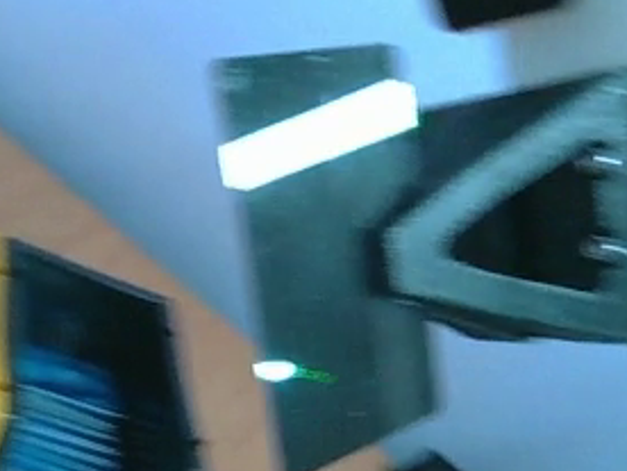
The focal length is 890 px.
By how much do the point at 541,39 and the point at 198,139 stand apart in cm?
53.1

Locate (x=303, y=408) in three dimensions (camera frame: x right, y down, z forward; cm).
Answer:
(-0.2, 3.7, 18.8)

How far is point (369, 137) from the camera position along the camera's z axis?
0.664ft

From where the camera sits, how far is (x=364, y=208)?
0.659 ft

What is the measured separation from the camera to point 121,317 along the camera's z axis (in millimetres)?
557

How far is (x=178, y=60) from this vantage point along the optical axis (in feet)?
2.47

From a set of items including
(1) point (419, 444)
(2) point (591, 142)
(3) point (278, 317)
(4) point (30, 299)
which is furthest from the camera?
(1) point (419, 444)

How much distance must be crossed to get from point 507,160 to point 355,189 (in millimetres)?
38

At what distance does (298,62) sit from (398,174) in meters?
0.04

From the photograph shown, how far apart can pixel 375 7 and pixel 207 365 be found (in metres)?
0.30

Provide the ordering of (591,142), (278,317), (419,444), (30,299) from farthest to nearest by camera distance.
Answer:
(419,444), (30,299), (591,142), (278,317)

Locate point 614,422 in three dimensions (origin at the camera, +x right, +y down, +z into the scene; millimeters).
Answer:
(241, 154, 763)

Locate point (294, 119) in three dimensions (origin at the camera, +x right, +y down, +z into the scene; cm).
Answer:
(-0.5, -2.4, 19.1)

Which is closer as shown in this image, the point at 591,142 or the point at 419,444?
the point at 591,142

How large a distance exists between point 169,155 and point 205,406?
0.24m

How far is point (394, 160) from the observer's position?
207mm

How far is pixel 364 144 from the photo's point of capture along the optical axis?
202 mm

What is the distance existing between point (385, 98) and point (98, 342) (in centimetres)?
40.1

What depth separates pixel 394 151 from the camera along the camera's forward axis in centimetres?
20.7

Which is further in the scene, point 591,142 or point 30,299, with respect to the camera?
point 30,299

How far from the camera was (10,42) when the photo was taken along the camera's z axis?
780mm

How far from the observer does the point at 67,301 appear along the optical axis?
539mm
